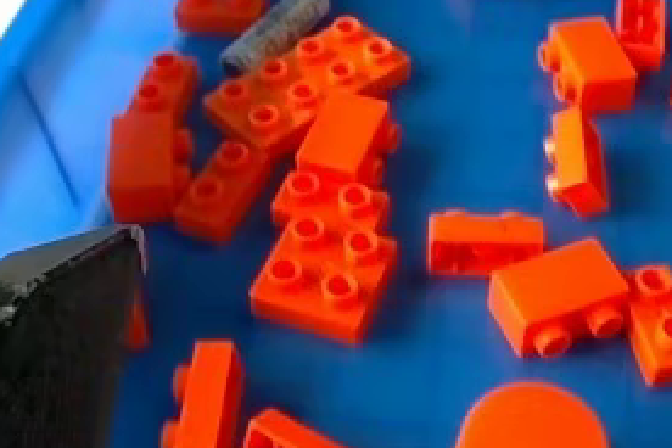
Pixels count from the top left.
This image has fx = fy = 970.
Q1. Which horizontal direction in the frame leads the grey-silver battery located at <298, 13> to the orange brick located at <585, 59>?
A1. right

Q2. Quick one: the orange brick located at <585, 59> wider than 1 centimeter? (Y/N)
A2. Y.

